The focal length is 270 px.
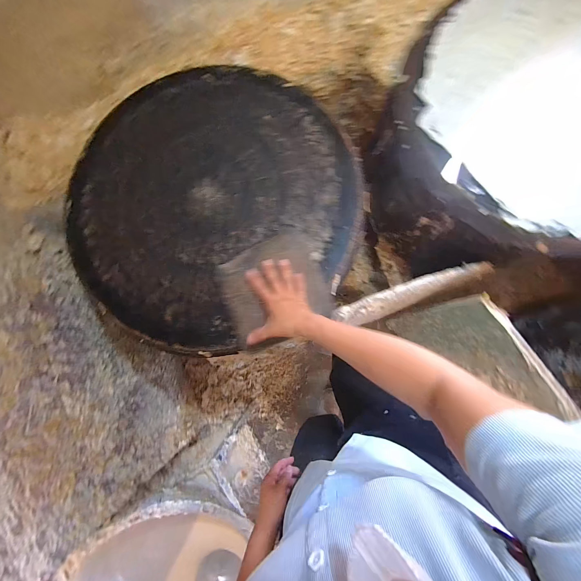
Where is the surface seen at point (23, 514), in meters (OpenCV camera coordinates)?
(-0.464, 0.389, 0.465)

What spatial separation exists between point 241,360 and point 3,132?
1006 mm

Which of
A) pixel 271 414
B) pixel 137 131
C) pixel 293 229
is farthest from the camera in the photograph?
pixel 271 414

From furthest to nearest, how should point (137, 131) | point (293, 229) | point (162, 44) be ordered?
point (162, 44)
point (137, 131)
point (293, 229)

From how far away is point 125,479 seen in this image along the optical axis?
66.8 centimetres

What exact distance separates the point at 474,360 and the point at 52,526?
103.4 cm

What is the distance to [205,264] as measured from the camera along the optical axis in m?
0.54

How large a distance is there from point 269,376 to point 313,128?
39.27 inches

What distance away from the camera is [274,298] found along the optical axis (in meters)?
0.48

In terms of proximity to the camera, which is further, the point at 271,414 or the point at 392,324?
the point at 271,414

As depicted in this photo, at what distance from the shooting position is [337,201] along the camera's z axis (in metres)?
0.54

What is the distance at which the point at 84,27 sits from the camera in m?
0.63

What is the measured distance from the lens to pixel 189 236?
55.0cm

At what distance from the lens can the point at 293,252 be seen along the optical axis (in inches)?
20.43

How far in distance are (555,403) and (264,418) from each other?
0.99 meters

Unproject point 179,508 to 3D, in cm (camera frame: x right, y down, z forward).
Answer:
(-21.5, 42.0, 51.5)

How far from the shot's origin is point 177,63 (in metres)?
0.73

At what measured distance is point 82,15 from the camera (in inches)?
24.07

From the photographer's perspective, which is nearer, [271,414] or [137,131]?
[137,131]

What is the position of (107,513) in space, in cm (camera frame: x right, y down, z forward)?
(-41.5, 50.6, 60.7)

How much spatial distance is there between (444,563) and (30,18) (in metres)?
1.09

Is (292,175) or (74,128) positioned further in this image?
(74,128)

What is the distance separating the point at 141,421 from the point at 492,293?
152.7 centimetres
